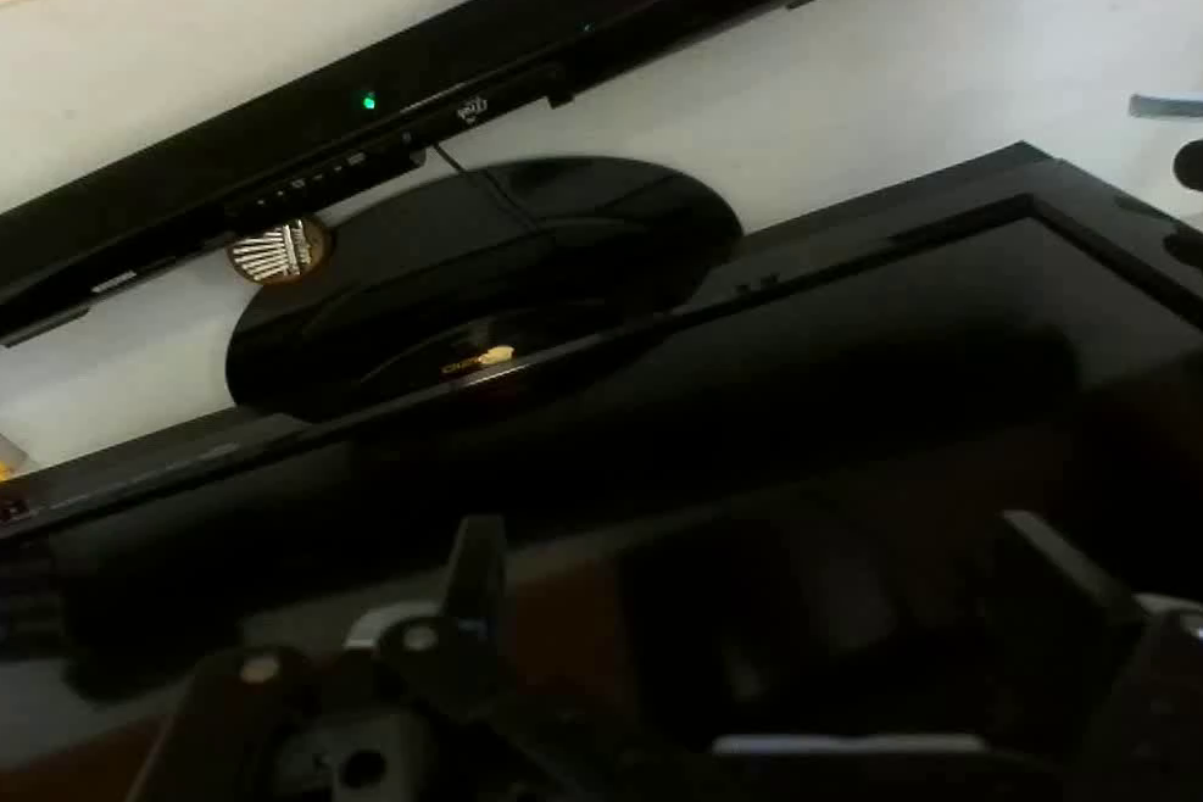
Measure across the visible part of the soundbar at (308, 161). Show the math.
Physical size ≈ 7.7 cm
Edge pixels: (277, 89), (327, 205)
Size in pixels = sqrt((327 - 277)^2 + (205 - 89)^2) = 126 px
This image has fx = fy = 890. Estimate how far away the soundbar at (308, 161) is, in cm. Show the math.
Depth = focal length * physical size / size in pixels = 890 * 7.7 / 126 = 54.4 cm
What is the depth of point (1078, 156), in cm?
65.8
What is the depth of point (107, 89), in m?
0.580
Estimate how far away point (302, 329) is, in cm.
67.2
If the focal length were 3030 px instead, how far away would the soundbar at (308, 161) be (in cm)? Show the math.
Depth = focal length * physical size / size in pixels = 3030 * 7.7 / 126 = 185.2 cm
